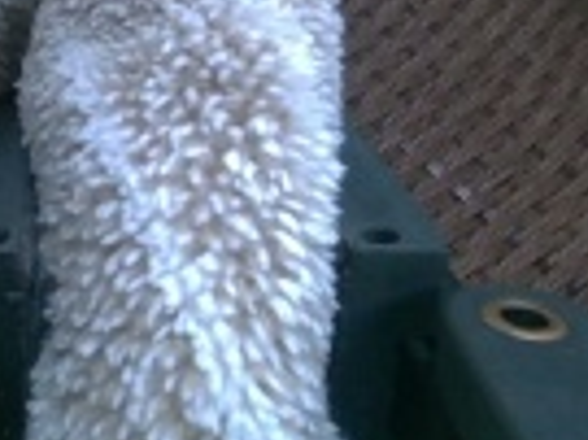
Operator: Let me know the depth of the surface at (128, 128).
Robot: 8.0 cm.
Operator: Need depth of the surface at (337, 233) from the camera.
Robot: 8.4 cm.
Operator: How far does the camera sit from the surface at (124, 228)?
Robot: 7.7 cm.
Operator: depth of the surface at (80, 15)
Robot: 8.4 cm.
